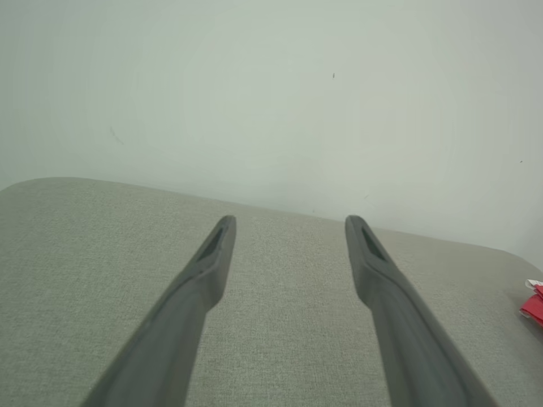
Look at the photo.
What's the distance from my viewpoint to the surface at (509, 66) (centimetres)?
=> 53.3 centimetres
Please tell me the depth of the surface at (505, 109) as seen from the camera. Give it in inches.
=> 22.8 inches
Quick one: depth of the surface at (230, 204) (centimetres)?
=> 46.6 centimetres
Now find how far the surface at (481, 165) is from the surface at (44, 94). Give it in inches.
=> 37.8 inches
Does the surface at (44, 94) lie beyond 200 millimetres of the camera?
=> yes
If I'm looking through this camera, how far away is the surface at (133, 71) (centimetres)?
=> 49.9 centimetres
